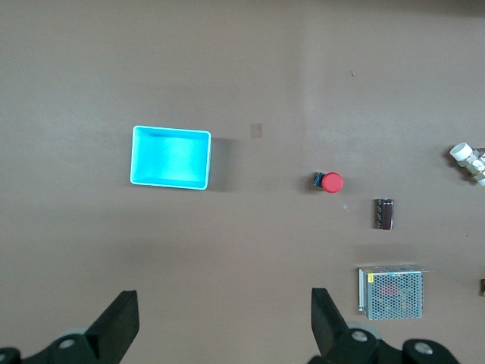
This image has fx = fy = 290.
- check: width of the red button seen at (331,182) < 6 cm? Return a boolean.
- True
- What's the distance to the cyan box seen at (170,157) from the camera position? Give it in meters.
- Around 0.609 m.
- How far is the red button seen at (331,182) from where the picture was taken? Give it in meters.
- About 0.533 m from the camera.
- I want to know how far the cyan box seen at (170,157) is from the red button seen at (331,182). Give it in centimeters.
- About 32.4 cm apart.
